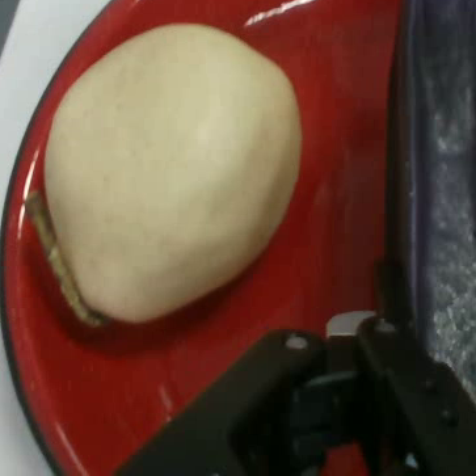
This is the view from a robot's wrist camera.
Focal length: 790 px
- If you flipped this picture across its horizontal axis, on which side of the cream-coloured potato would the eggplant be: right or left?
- right
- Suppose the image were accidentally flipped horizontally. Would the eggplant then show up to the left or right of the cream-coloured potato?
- left
